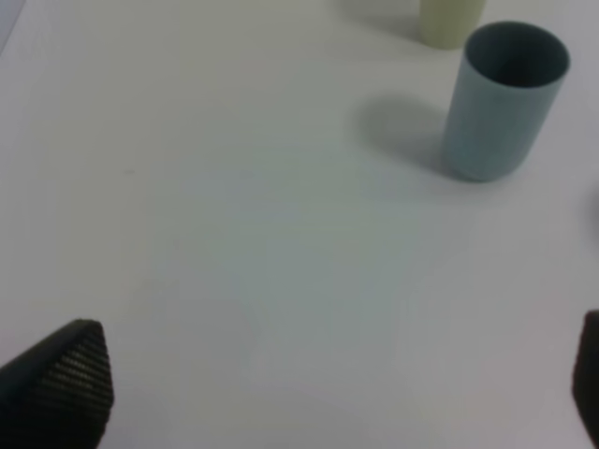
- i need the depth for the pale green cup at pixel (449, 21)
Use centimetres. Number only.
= 52
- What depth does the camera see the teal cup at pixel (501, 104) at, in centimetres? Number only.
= 39
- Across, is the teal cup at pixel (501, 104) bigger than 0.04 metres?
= Yes.
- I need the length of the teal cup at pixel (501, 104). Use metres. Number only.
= 0.12
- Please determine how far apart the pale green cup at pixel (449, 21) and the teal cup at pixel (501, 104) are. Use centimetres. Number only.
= 17
